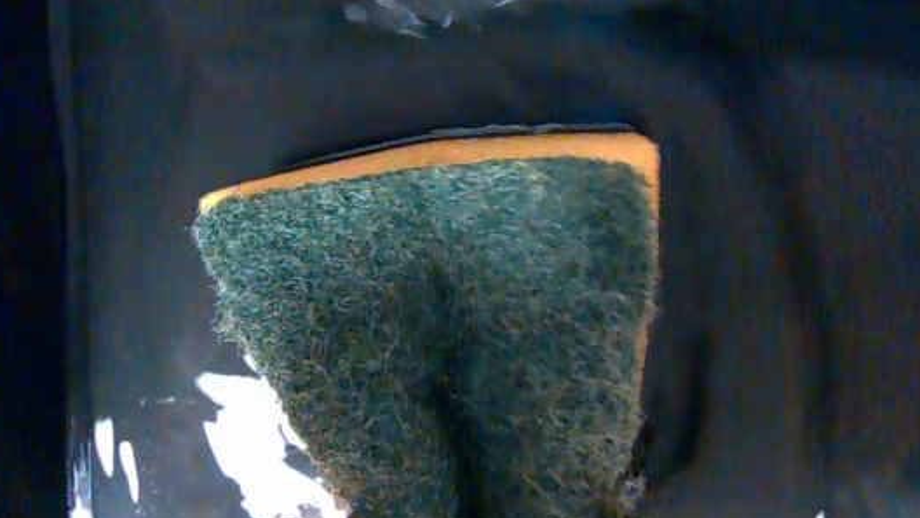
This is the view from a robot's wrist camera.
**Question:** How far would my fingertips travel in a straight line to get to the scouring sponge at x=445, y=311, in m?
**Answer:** 0.039

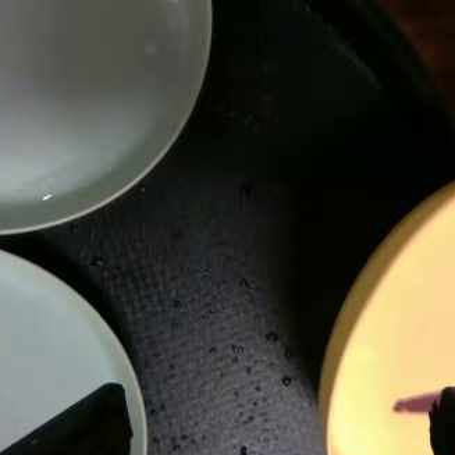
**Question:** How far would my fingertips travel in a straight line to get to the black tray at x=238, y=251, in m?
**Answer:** 0.140

